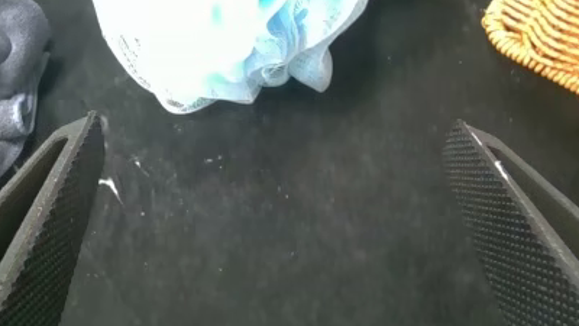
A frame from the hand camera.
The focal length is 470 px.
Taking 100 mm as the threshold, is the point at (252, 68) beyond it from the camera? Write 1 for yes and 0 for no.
1
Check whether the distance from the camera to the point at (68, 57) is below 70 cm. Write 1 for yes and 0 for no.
1
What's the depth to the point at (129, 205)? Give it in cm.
I'd say 24 cm.
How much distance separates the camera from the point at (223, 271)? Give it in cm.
It's about 22 cm away.
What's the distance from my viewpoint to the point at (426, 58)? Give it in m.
The depth is 0.25 m.
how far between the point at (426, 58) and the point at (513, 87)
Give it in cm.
About 4 cm, straight-line.
